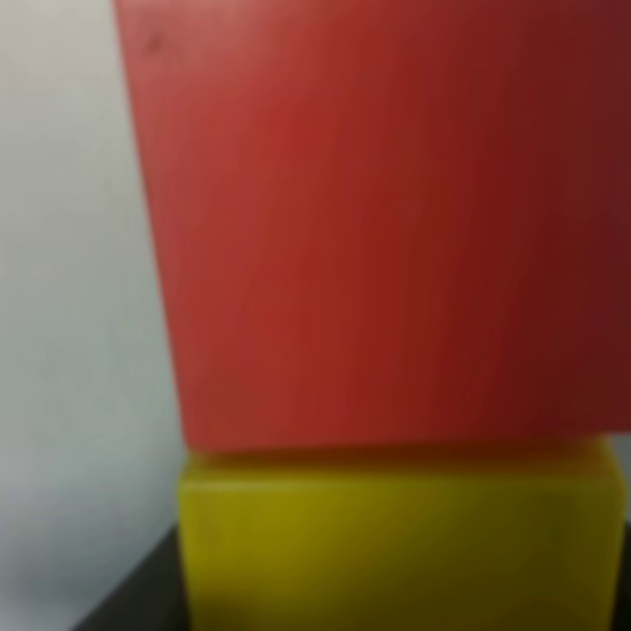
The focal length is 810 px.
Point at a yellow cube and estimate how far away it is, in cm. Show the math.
Position in the image: (400, 538)
Opposite edges: (180, 533), (623, 533)
Size in the image = 623 - 180 = 443 px
True size ≈ 4.5 cm
Depth = focal length × true size / size in the image = 810 × 4.5 / 443 = 8.2 cm
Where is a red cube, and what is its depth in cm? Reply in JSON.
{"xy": [392, 212], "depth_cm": 7.2}
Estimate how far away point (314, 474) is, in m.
0.081
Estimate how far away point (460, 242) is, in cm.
7.2
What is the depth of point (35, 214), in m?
0.103
